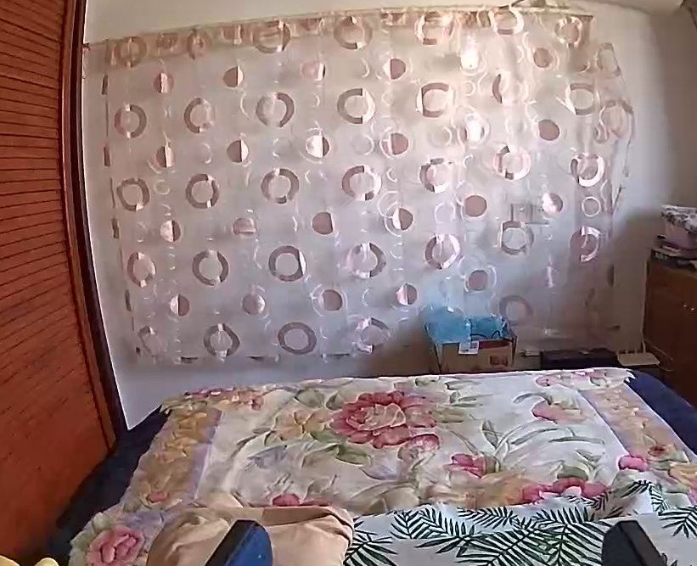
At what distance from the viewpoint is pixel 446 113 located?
198.3 centimetres

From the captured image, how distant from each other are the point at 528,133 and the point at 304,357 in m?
1.29

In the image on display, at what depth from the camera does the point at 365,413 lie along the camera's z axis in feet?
4.25

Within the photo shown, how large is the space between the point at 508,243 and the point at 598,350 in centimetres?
60.9

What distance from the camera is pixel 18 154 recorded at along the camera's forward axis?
91.1 cm

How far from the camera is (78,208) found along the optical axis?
3.822 feet

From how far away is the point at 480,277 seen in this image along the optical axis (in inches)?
82.35

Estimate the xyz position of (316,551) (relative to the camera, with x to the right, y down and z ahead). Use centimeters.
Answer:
(-2.9, 19.9, 35.7)

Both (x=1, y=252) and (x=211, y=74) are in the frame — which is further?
(x=211, y=74)

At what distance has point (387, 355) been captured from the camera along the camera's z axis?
2137 millimetres

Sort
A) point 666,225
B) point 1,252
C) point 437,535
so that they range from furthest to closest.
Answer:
point 666,225
point 1,252
point 437,535

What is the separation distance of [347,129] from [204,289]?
2.782 feet

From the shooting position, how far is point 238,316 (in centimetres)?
212.6

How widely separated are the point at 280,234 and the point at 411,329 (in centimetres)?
65.4

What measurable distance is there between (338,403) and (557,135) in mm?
1399

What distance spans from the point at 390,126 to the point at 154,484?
1546 millimetres

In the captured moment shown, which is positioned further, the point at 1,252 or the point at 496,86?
the point at 496,86

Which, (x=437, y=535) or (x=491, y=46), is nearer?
(x=437, y=535)

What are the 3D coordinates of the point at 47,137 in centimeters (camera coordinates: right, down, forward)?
(-68.6, -36.2, 102.0)

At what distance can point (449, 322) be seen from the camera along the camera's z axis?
204.7cm

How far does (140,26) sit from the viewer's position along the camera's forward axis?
1.93 metres

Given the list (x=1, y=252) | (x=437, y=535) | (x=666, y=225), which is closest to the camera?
(x=437, y=535)

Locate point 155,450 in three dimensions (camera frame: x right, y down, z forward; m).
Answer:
(-0.455, 0.359, 1.111)
